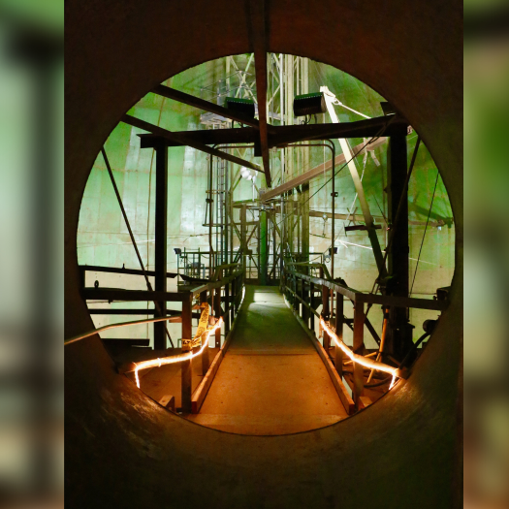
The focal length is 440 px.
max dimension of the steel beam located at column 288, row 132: 3.0 m
